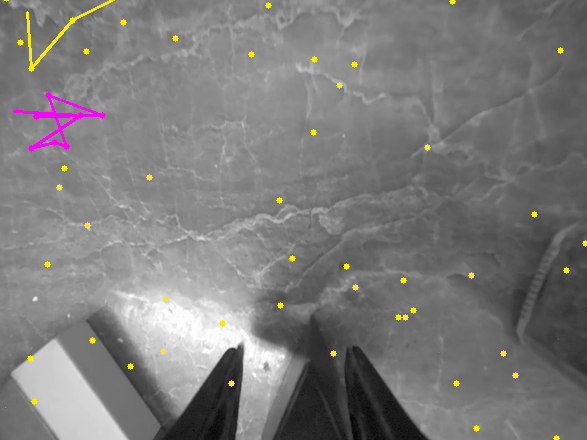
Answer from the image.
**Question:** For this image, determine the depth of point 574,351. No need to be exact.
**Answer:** approximately 74 mm

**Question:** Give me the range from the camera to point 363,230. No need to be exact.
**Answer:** approximately 98 mm

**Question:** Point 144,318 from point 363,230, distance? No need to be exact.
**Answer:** approximately 105 mm

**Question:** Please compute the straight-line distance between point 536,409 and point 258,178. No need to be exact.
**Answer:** approximately 141 mm

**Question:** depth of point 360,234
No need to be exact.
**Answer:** approximately 98 mm

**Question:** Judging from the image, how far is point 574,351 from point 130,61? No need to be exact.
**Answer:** approximately 182 mm

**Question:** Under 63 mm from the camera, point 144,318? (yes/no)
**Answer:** no

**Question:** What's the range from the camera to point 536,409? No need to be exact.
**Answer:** approximately 99 mm

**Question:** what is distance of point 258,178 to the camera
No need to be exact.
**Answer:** approximately 100 mm

